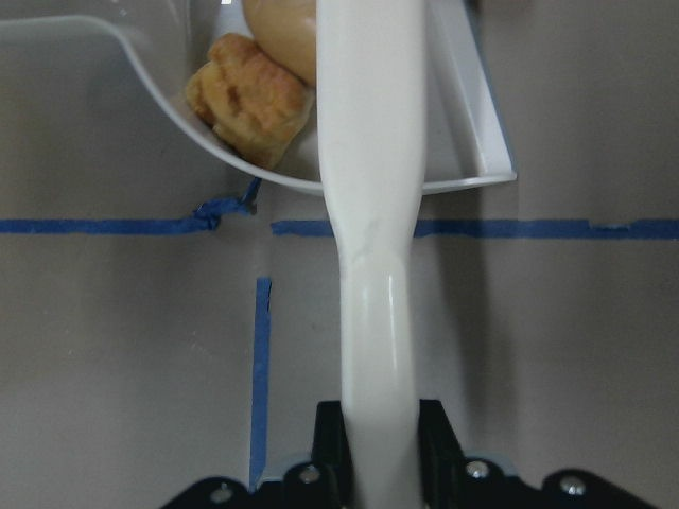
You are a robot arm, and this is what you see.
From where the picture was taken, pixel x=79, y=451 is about 13.1 in away.
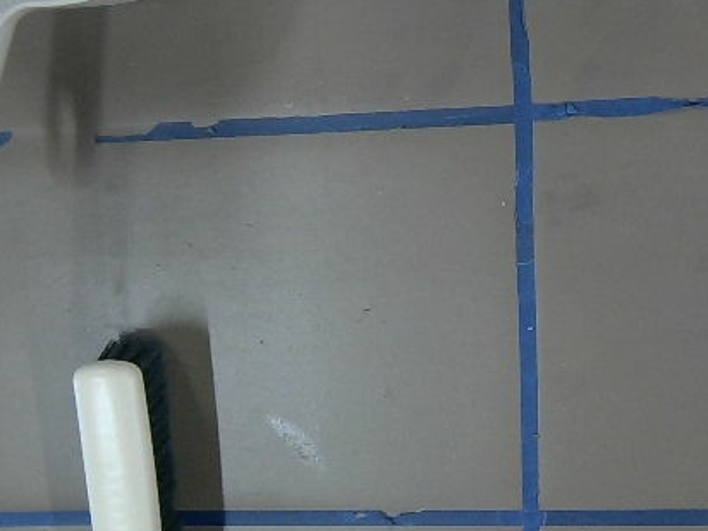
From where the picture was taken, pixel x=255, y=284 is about 18.9 in away.
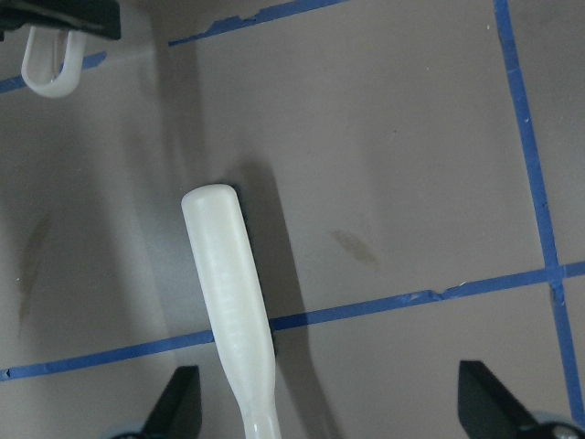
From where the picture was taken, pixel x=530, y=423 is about 4.3 in away.
